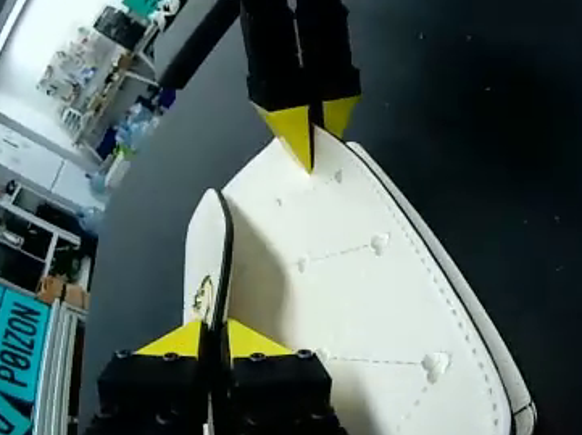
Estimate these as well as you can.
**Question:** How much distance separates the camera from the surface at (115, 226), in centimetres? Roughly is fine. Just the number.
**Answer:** 59

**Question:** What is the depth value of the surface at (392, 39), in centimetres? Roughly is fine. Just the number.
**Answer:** 24

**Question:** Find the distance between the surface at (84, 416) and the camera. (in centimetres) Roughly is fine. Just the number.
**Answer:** 34

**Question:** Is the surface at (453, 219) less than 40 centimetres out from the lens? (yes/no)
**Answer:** yes

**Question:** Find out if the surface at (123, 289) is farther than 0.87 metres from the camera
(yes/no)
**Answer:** no

